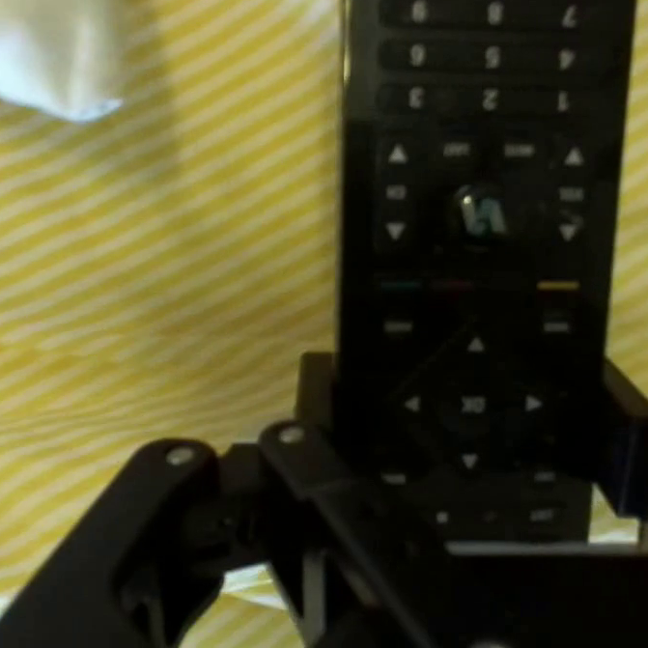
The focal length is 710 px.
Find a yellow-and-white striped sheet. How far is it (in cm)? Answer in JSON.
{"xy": [16, 294], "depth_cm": 24.1}
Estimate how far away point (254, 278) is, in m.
0.243
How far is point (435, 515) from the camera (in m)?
0.148
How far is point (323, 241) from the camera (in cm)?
24.2
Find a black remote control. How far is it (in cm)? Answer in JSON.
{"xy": [489, 36], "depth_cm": 13.0}
